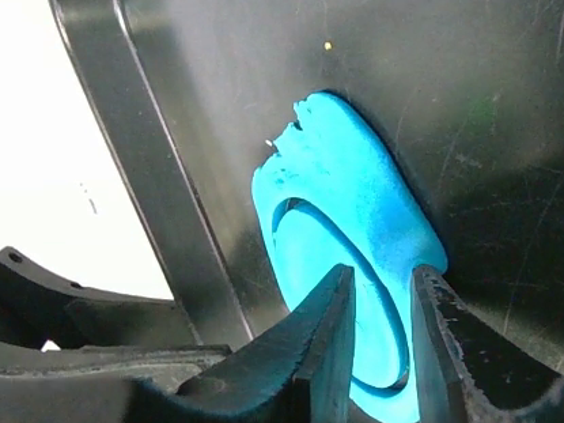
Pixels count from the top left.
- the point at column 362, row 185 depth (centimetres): 14.8
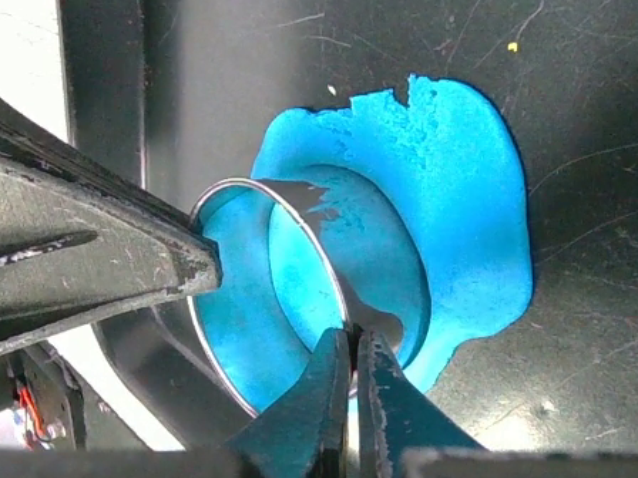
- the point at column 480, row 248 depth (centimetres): 14.9
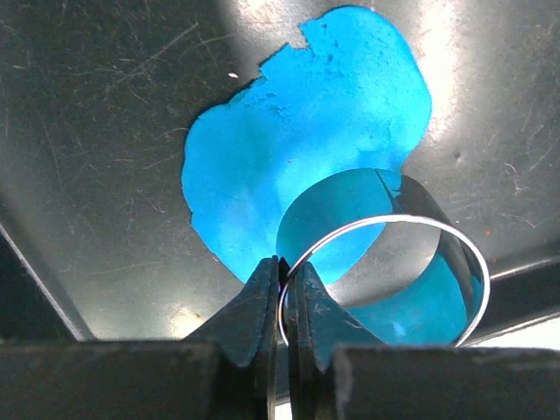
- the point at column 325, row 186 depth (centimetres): 14.5
